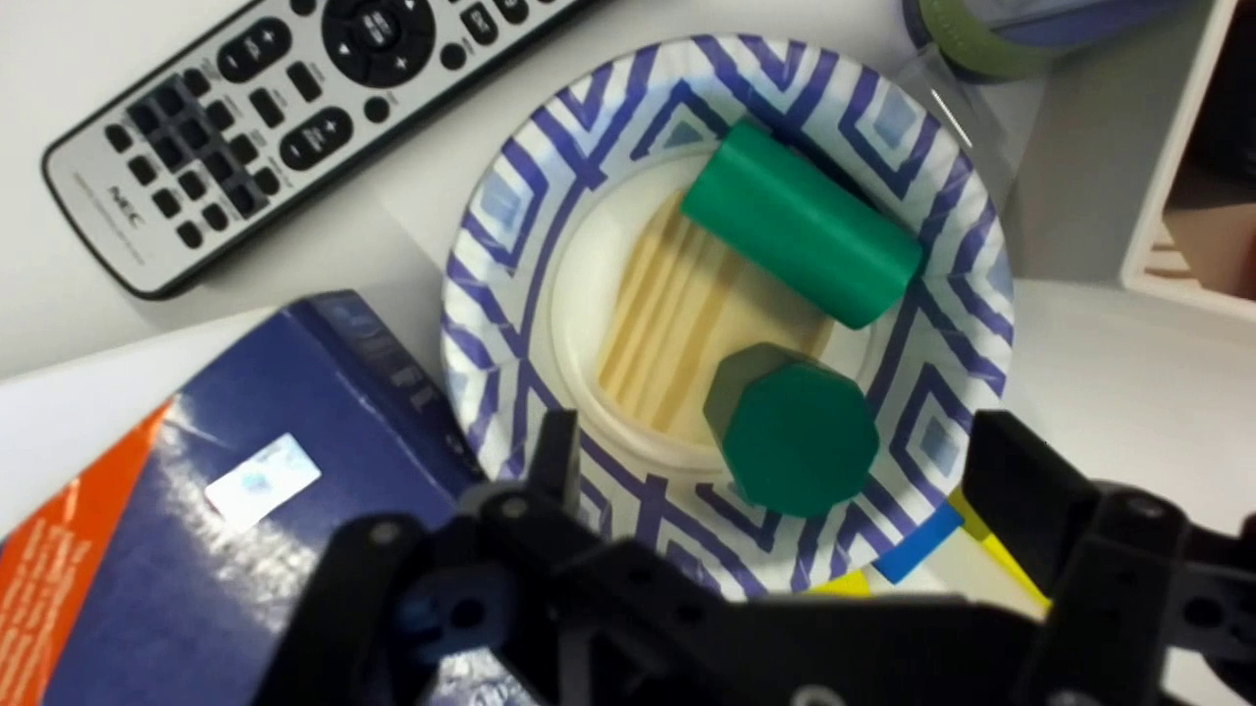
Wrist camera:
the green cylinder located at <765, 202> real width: 2.8 cm
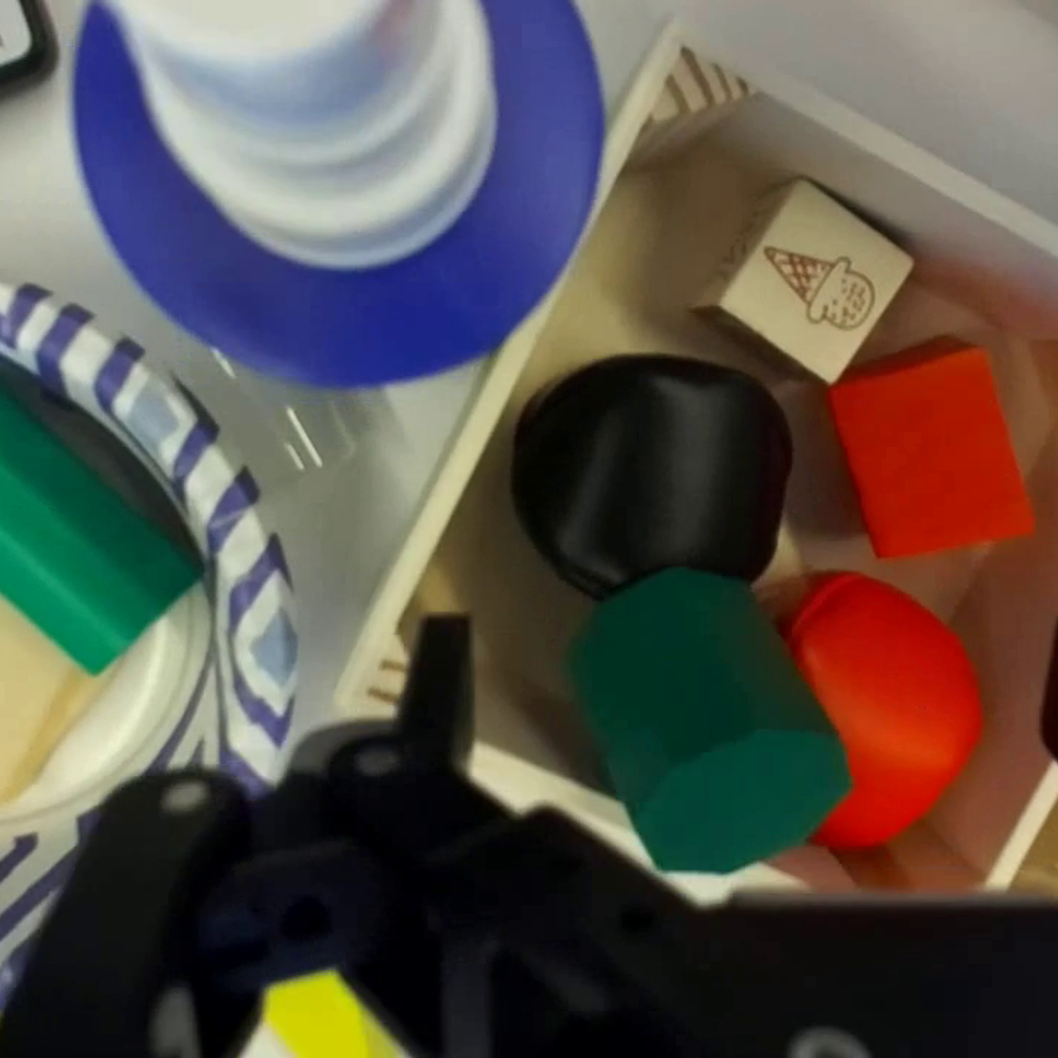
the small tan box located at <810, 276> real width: 3.3 cm
